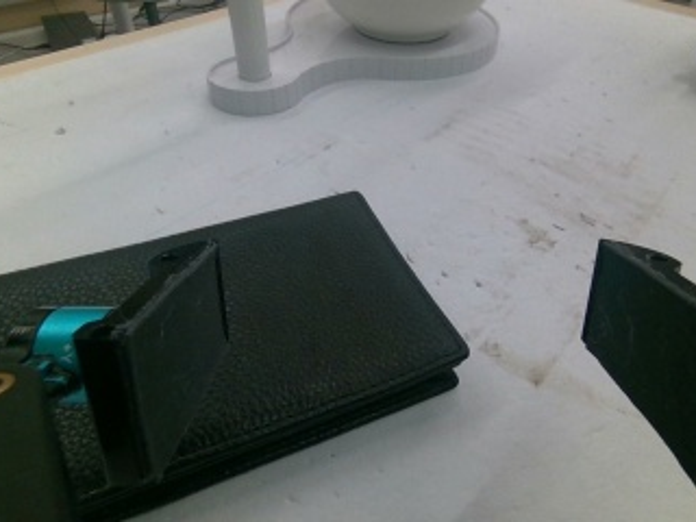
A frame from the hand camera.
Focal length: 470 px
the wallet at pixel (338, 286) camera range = 16.8cm
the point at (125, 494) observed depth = 11.9cm
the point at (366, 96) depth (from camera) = 30.9cm
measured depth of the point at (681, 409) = 7.5cm
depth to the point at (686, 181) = 24.7cm
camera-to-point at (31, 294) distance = 15.9cm
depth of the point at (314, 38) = 34.5cm
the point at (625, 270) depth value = 9.0cm
